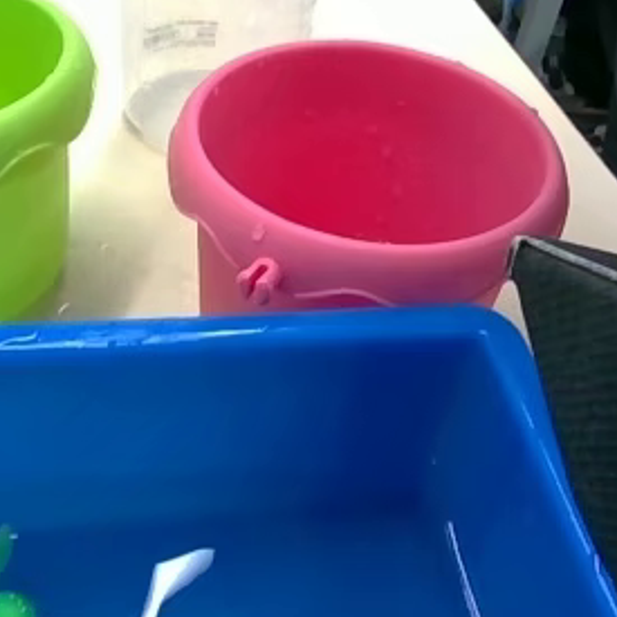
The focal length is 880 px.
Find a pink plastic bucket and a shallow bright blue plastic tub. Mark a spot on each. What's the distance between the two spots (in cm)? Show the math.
Pink plastic bucket: at (348, 173), depth ≈ 31.2 cm
Shallow bright blue plastic tub: at (404, 593), depth ≈ 21.8 cm
Difference across the image ≈ 11.0 cm
Depth difference = 31.2 - 21.8 = 9.4 cm
Straight-line distance = √(difference across the image² + depth difference²) = √(11.0² + 9.4²) = 14.5 cm
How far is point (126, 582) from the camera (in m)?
0.218
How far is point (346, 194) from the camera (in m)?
0.316
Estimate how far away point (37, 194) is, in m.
0.272
